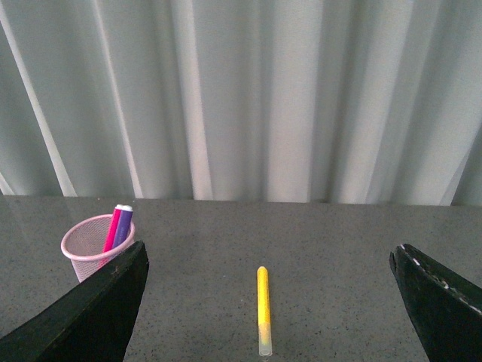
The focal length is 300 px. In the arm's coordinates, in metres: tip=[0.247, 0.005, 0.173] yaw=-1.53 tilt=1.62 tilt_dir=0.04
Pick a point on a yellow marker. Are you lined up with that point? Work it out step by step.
Yellow marker: pixel (263, 309)
Going straight down, the gripper lands: below the picture
Error right in the picture ≈ 0.013 m
Error up in the picture ≈ 0.196 m
Picture right, in the arm's axes = (cos(yaw), sin(yaw)) = (cos(-1.53), sin(-1.53)) = (0.041, -0.999)
Picture up, in the arm's axes = (-sin(yaw), cos(yaw)) = (0.999, 0.041)
Move = error right × picture right + error up × picture up = 0.013 × (0.041, -0.999) + 0.196 × (0.999, 0.041) = (0.196, -0.005) m
Goal = tip + move = (0.247, 0.005) + (0.196, -0.005) = (0.443, 0.000) m
Distance to move = √(0.196² + (-0.005)²) = 0.196 m
Lined up (within 0.02 m)? 0.196 ≥ 0.02, so no
